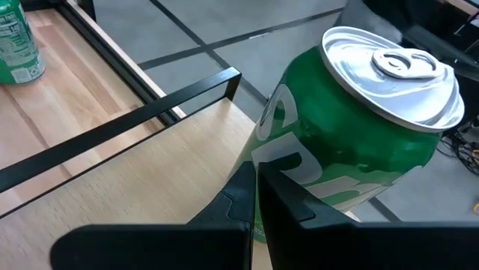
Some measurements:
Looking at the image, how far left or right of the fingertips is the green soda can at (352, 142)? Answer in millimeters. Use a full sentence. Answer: For the fingers to line up with the green soda can at (352, 142), the hand should shift 29 mm right.
